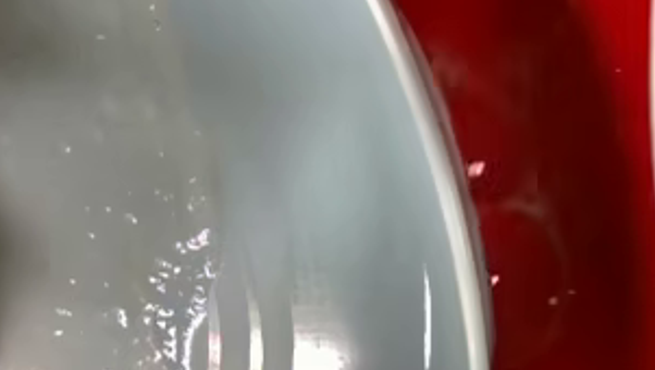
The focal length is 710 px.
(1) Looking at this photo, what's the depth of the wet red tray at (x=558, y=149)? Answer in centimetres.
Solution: 7.8 cm.
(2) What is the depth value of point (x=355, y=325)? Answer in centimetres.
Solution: 9.6 cm.
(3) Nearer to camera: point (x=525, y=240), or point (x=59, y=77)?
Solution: Point (x=525, y=240).
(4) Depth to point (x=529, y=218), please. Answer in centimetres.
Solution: 8.1 cm.
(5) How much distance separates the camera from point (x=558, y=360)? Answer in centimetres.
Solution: 8.4 cm.
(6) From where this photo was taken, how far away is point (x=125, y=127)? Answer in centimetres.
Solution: 10.8 cm.
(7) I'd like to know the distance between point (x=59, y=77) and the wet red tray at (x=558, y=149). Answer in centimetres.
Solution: 7.2 cm.
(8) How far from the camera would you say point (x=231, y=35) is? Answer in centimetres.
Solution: 9.6 cm.
